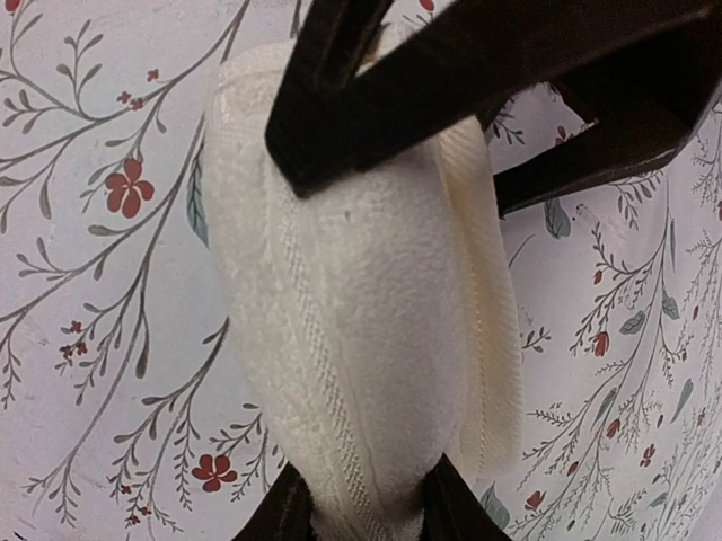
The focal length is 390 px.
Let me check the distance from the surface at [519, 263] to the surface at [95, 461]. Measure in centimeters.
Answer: About 15.8 centimeters, straight-line.
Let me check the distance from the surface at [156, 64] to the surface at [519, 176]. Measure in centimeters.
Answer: About 10.6 centimeters, straight-line.
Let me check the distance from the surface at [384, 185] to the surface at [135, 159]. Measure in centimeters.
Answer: About 7.4 centimeters, straight-line.
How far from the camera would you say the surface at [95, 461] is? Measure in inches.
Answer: The camera is 3.6 inches from the surface at [95, 461].
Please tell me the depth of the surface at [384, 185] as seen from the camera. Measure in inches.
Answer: The surface at [384, 185] sits about 2.4 inches away.
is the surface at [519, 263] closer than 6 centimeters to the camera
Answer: No
